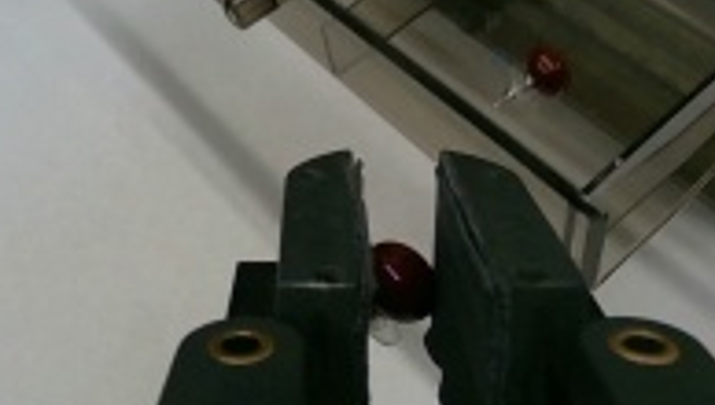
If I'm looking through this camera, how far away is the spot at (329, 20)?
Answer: 17.1 cm.
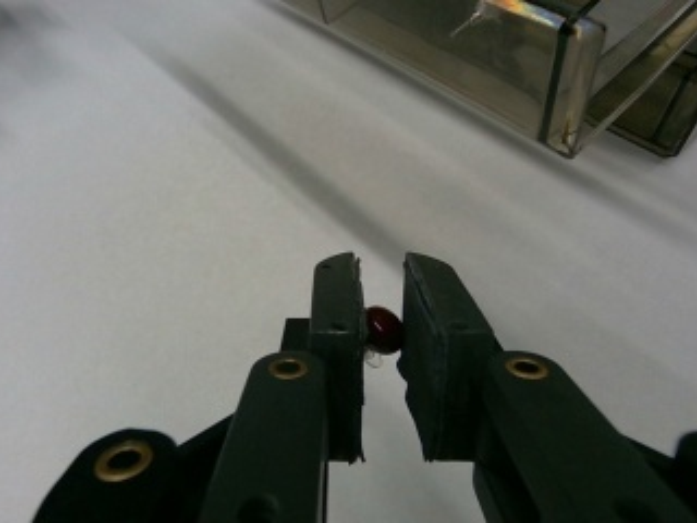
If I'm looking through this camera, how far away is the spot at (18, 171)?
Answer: 23.3 cm.
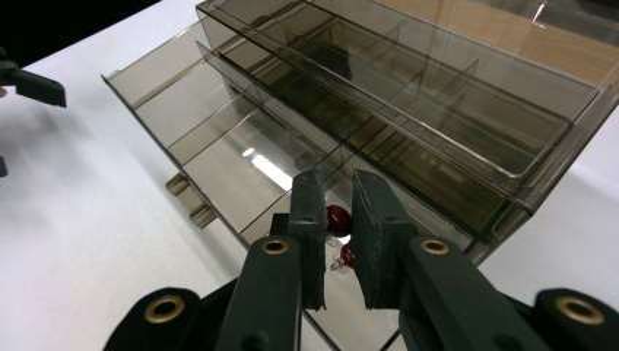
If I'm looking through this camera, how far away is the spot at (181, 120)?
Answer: 25.6 cm.
